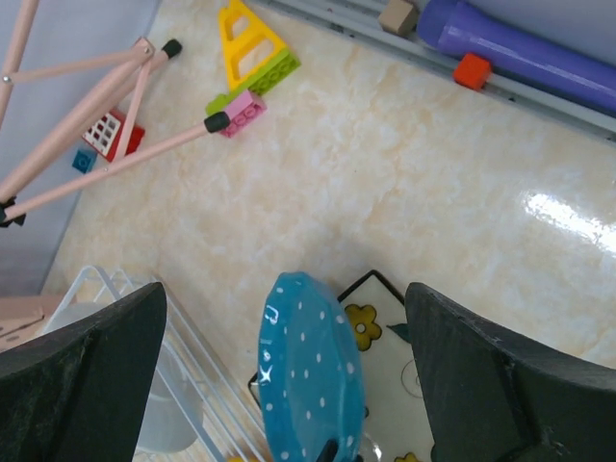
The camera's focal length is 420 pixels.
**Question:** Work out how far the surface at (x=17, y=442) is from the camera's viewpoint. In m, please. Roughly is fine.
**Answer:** 0.07m.

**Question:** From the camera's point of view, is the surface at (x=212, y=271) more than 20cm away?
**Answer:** Yes.

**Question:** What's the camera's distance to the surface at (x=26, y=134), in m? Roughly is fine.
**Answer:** 0.57m.

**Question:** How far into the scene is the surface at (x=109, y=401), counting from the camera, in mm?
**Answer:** 99mm.

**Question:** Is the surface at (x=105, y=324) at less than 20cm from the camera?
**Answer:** Yes.

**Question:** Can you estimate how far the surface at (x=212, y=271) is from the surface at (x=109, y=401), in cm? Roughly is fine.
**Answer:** 45cm.

